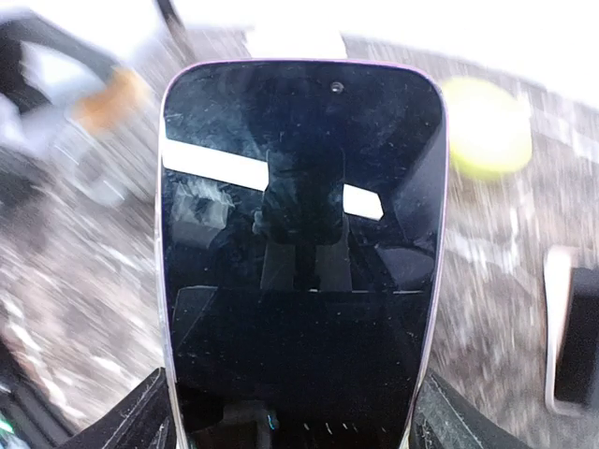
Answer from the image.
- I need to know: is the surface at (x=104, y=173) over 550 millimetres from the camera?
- No.
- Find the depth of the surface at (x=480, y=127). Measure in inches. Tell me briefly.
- From where the picture was taken, the surface at (x=480, y=127) is about 12.9 inches away.
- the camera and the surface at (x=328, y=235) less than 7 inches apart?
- Yes.
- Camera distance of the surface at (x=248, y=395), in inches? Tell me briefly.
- Along the camera's viewing axis, the surface at (x=248, y=395) is 3.1 inches out.
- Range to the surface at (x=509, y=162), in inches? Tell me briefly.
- The surface at (x=509, y=162) is at a depth of 11.4 inches.
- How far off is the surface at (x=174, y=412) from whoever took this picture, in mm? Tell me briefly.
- The surface at (x=174, y=412) has a depth from the camera of 81 millimetres.
